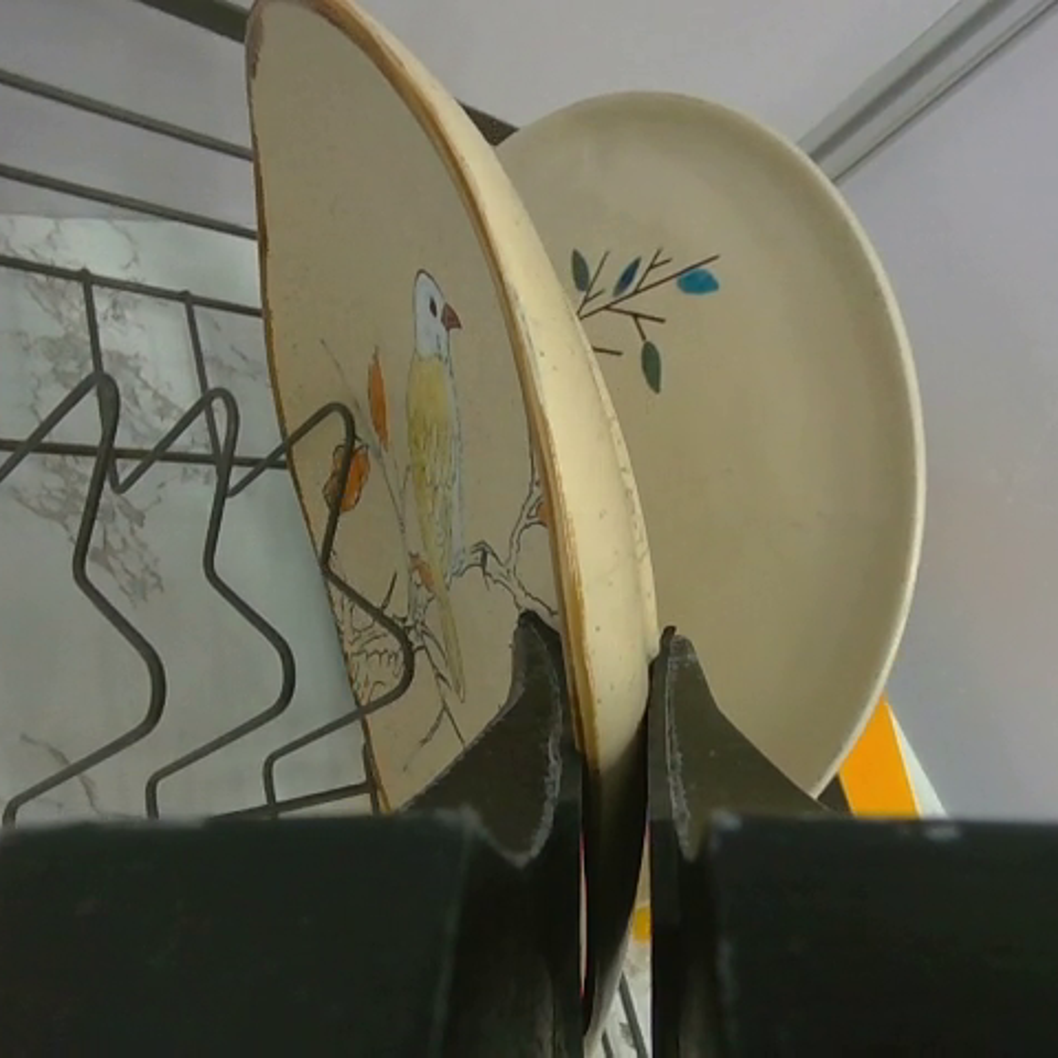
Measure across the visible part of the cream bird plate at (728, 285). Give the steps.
True size: about 14.4 cm
Opposite edges: (651, 95), (868, 717)
Apparent size = sqrt((868 - 651)^2 + (717 - 95)^2) = 659 px
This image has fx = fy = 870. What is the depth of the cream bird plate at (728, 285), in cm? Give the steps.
Distance from the camera = focal length * true size / apparent size = 870 * 14.4 / 659 = 19.0 cm
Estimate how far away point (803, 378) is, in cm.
18.0
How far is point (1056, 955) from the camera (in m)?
0.031
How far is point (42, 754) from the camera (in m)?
0.224
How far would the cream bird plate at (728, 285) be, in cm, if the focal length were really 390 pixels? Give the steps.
Distance from the camera = focal length * true size / apparent size = 390 * 14.4 / 659 = 8.5 cm
